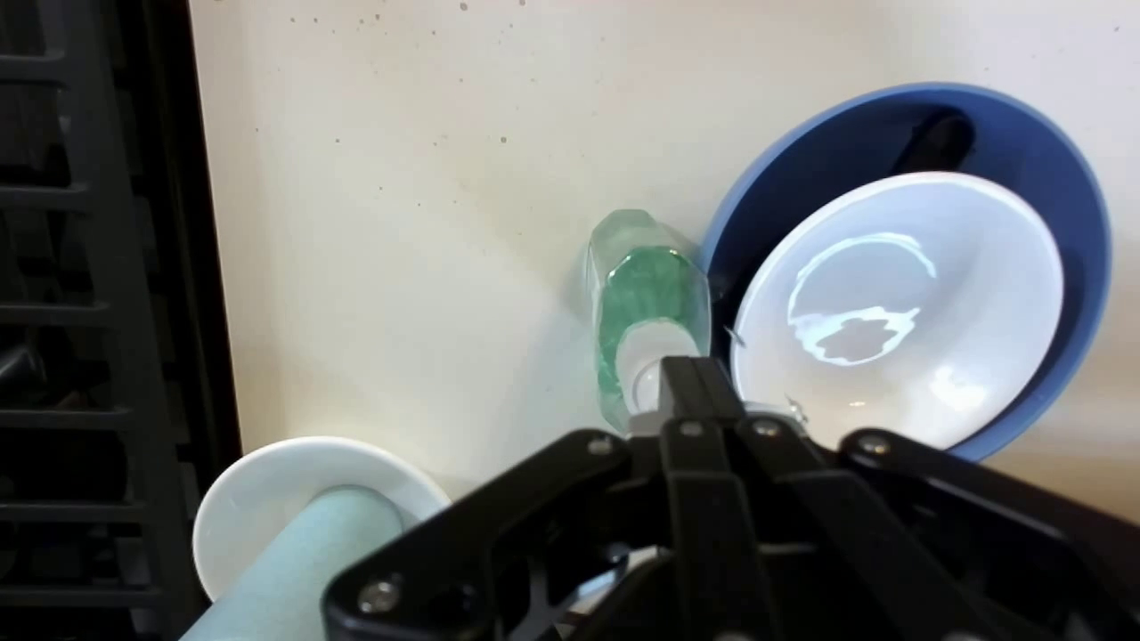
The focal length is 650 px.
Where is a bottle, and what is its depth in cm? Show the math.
Position in the image: (655, 285)
Endpoints: (593, 325), (710, 309)
Size in the image = √((710 - 593)² + (325 - 309)²) = 118 px
Physical size ≈ 4.2 cm
Distance = focal length · physical size / size in the image = 650 · 4.2 / 118 = 23.1 cm
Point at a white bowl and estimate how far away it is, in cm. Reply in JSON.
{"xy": [899, 303], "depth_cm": 29.8}
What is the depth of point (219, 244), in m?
0.319
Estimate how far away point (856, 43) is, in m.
0.296
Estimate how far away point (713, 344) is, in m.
0.282
